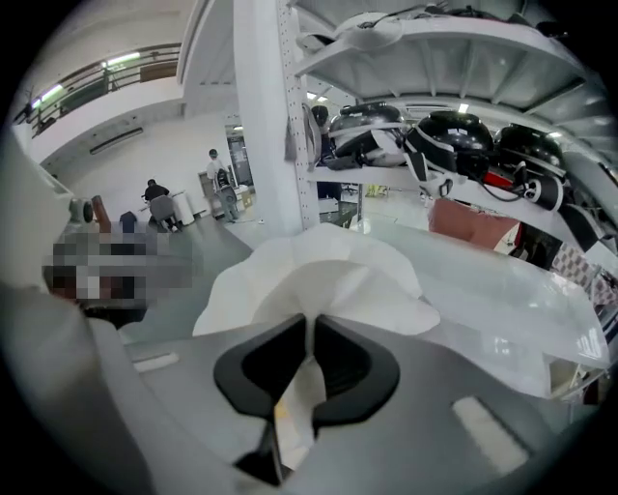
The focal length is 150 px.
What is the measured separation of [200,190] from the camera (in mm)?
2949

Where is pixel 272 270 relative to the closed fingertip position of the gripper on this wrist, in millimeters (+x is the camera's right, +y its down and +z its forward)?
(-146, 49, 453)

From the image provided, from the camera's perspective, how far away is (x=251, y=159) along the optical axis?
0.60 meters

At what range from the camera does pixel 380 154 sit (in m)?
0.37

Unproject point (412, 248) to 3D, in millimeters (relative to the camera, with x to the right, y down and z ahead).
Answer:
(537, 24, 682)

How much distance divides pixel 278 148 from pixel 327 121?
0.23m

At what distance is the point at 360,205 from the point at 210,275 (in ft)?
4.72

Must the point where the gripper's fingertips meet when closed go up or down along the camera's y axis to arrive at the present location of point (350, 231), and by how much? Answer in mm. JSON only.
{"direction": "up", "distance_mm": 96}

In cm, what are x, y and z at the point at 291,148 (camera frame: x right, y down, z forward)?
(-8.0, -37.8, 51.2)

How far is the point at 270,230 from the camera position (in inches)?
30.39

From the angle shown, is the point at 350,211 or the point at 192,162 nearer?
the point at 350,211

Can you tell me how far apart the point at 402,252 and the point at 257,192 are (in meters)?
0.79

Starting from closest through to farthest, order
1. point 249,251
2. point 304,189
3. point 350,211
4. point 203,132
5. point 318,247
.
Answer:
point 318,247
point 304,189
point 350,211
point 249,251
point 203,132

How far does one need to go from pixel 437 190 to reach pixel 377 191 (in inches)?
147.70

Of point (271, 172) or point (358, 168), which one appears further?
point (271, 172)

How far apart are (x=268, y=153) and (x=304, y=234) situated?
350 millimetres

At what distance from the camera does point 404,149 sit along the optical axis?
1.283 ft

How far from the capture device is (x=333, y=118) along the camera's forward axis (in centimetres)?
46.9

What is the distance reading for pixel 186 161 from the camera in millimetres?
2473

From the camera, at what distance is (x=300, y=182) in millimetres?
591

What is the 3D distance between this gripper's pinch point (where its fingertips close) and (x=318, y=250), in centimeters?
39.4

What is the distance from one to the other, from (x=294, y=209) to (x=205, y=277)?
1119 millimetres

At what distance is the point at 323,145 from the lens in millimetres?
520

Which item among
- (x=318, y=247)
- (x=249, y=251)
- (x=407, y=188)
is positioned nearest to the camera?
(x=407, y=188)

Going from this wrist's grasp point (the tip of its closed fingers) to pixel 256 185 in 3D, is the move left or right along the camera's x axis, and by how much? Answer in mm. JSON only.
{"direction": "left", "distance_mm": 265}

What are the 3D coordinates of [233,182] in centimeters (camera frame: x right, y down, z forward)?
(-175.7, -139.5, 290.1)

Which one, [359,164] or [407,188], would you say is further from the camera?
[359,164]
